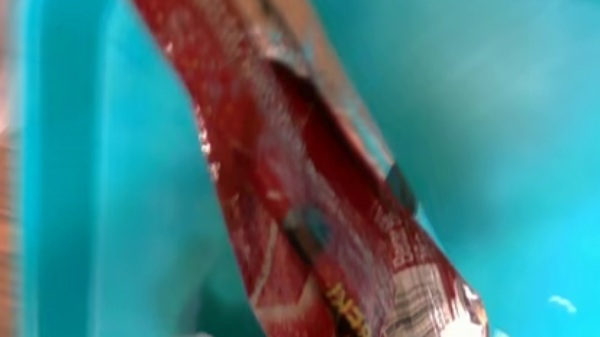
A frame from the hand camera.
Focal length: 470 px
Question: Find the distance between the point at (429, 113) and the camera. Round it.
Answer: 13 cm

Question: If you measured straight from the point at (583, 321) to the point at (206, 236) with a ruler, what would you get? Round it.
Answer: 12 cm

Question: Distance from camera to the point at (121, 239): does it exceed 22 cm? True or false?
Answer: false

